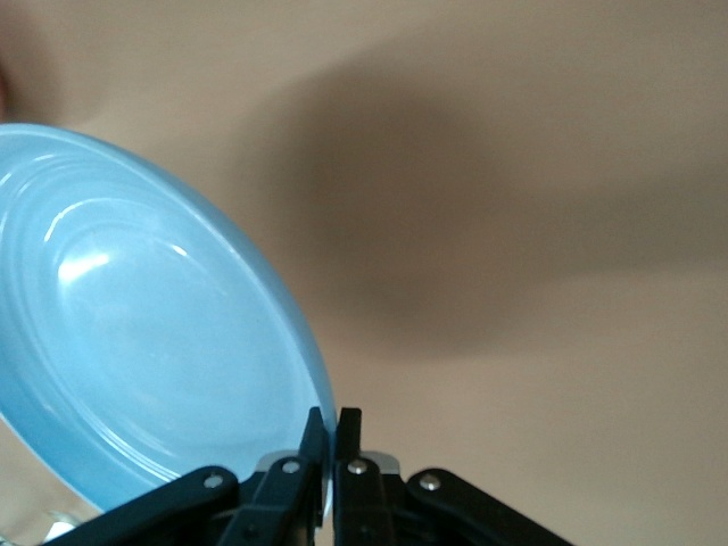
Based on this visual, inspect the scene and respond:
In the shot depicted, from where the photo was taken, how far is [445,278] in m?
0.289

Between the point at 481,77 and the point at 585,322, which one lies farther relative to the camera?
the point at 585,322

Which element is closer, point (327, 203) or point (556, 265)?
point (556, 265)

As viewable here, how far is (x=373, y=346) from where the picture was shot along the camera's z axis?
1.138 feet

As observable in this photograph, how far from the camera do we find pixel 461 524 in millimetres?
95

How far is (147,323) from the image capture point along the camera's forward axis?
0.649 feet

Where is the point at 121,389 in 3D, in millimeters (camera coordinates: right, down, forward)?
(-125, 58, 222)

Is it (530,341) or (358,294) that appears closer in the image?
(530,341)

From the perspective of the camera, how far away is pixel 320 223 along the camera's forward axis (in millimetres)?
299

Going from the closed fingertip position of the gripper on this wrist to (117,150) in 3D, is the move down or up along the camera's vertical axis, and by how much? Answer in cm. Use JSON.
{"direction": "up", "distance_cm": 10.3}

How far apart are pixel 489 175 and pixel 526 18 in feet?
0.249

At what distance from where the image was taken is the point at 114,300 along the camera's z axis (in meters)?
0.198

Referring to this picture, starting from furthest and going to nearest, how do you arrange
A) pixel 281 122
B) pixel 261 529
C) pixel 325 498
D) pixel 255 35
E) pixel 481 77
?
pixel 281 122, pixel 255 35, pixel 481 77, pixel 325 498, pixel 261 529

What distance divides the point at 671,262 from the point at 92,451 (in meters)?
0.327

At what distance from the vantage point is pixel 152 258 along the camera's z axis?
18.0 centimetres

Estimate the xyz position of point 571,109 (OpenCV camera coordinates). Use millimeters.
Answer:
(99, -80, 211)

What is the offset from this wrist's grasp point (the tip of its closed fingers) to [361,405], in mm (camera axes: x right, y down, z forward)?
(6, 57, 228)

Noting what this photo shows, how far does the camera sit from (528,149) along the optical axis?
22.8 centimetres

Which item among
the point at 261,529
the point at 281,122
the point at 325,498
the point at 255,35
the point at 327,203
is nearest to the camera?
the point at 261,529

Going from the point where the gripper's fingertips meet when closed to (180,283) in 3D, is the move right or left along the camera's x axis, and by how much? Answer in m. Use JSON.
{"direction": "left", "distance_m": 0.066}

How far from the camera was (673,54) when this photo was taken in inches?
7.37

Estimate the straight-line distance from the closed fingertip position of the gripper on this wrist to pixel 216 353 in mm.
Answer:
66

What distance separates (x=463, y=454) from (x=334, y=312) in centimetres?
17.4

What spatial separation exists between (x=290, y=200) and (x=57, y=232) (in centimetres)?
13.9

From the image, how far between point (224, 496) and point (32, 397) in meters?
0.181

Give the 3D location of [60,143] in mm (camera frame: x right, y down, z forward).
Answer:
(-111, -48, 158)

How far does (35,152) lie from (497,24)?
20.2 cm
